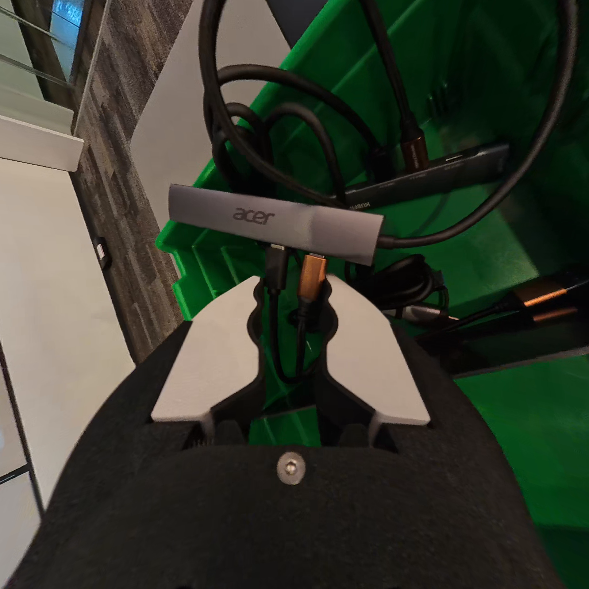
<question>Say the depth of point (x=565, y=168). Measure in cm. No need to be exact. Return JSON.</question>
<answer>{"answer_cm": 10}</answer>
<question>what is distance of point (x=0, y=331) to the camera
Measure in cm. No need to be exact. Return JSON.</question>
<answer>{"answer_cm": 173}</answer>
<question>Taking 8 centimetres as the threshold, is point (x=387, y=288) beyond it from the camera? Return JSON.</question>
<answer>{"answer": true}</answer>
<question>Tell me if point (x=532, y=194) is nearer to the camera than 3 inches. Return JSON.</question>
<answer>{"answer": false}</answer>
